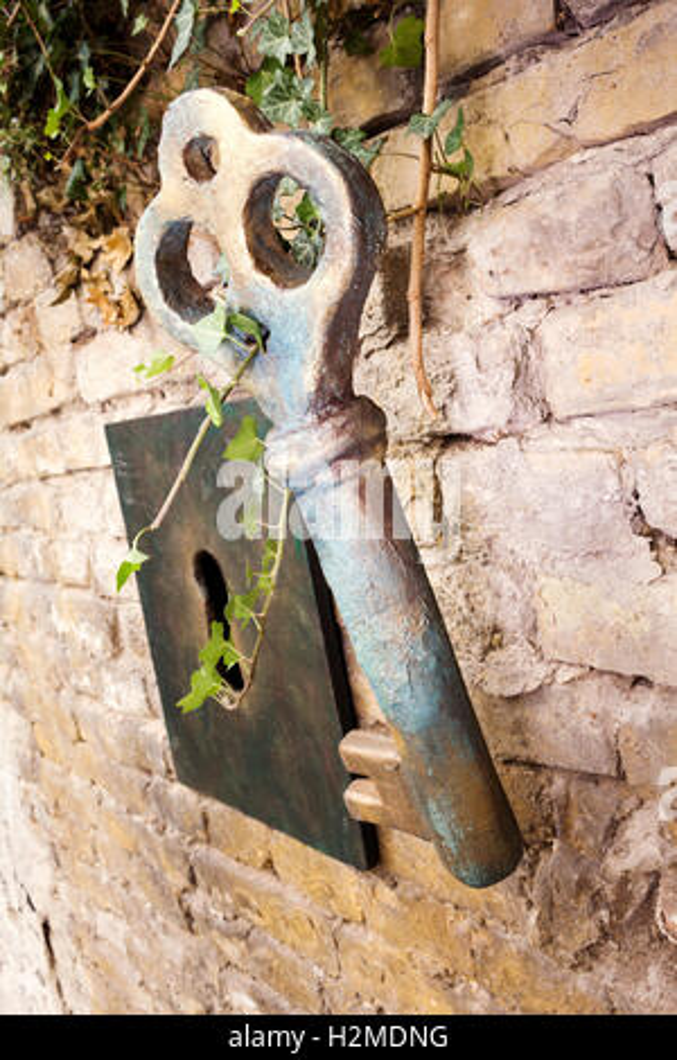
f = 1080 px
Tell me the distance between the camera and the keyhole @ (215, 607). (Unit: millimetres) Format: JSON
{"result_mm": 1279}
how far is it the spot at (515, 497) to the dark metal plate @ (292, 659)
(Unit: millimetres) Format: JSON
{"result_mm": 343}
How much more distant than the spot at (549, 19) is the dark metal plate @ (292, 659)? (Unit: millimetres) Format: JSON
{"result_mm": 317}
